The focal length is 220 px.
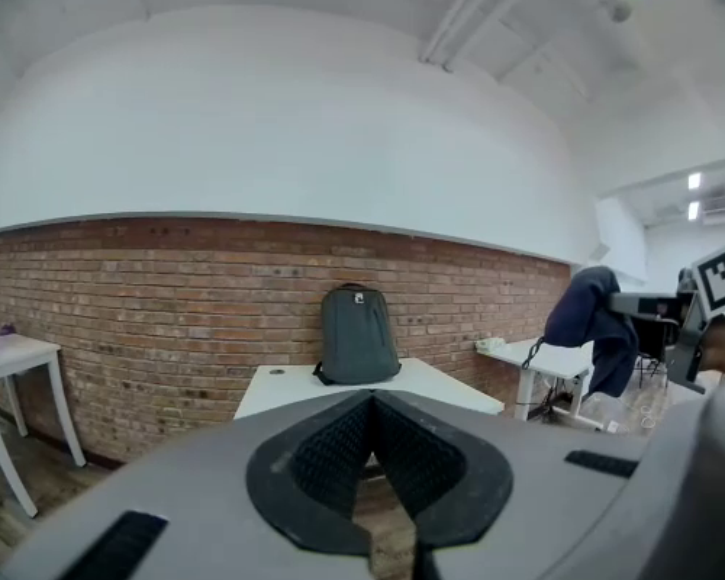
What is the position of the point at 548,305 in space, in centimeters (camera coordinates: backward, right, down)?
(-152.7, 159.2, 13.7)

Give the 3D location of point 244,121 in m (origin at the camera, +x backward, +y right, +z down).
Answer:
(-0.759, -0.532, -0.757)

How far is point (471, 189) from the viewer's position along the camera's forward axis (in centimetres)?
109.4

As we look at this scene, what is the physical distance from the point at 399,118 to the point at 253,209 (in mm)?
879

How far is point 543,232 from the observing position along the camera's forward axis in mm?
1305

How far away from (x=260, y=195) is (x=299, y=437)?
942 mm

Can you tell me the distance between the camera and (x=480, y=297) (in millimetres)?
1282

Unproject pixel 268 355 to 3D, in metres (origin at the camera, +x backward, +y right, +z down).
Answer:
(-0.934, -0.428, 0.304)

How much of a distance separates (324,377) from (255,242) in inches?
26.14

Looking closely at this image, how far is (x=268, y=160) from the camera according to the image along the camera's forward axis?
80.1cm

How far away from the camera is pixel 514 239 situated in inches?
47.45

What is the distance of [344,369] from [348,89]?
132.6cm

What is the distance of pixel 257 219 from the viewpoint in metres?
0.875

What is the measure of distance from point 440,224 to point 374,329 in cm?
63.2

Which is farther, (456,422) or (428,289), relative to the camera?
(428,289)

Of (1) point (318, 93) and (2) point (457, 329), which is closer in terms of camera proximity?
(1) point (318, 93)

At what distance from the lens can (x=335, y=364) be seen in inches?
29.37

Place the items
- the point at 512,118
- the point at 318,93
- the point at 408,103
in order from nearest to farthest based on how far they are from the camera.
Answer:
the point at 318,93 < the point at 408,103 < the point at 512,118

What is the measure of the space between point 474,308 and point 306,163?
1.227 meters

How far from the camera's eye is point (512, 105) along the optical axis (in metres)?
1.241

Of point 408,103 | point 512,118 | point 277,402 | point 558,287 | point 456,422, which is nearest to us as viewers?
point 456,422

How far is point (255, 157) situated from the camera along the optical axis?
30.91 inches
